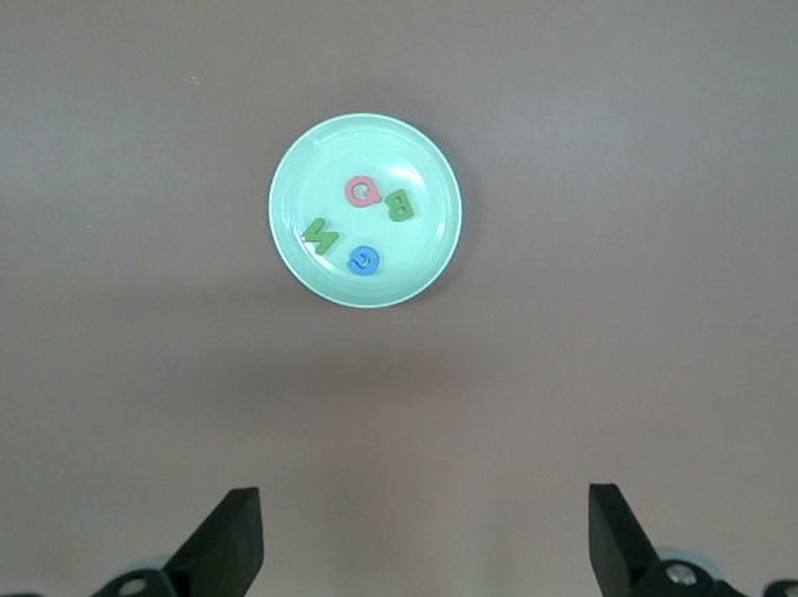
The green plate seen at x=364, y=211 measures 197 millimetres across.
